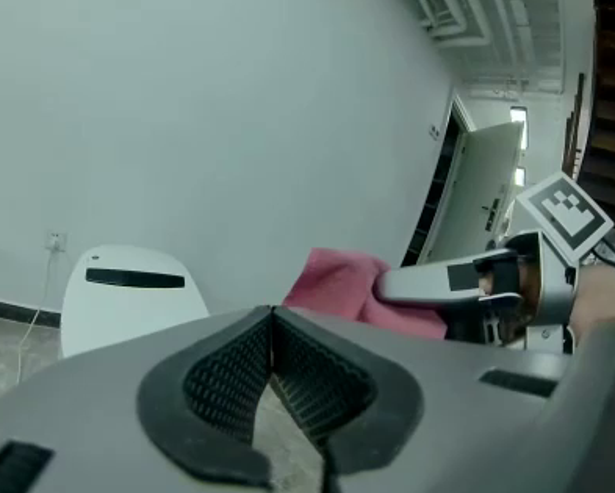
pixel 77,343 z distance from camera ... 363 millimeters
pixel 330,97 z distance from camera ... 1114 millimeters
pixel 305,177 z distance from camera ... 1216 millimeters
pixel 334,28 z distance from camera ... 947 millimeters
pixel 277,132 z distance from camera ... 1006 millimeters
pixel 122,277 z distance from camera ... 564 millimeters
